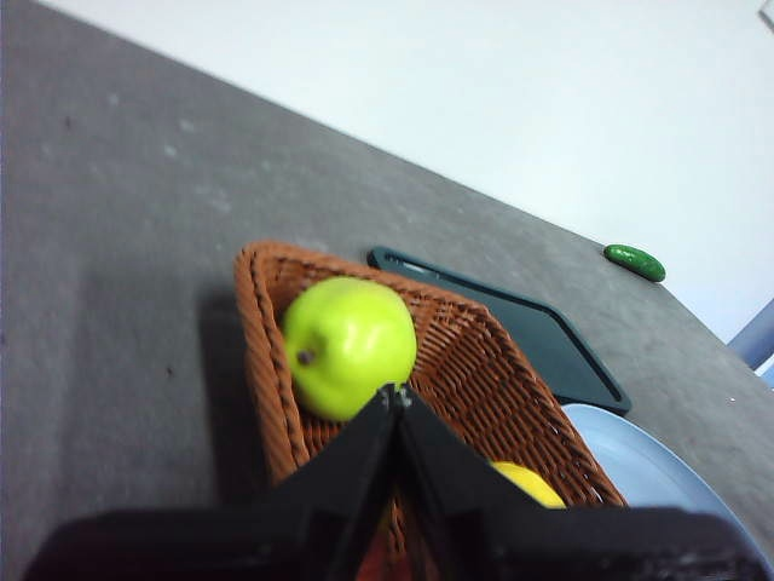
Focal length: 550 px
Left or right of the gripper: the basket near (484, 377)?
right

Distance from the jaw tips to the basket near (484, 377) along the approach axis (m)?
0.207 m

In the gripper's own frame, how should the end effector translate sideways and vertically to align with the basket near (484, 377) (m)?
0.059 m right, 0.109 m down

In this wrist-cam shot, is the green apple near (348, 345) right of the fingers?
nope

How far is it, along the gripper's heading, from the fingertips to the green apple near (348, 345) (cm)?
11.3 cm

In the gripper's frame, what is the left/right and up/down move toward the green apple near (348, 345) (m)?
0.022 m left, 0.040 m down

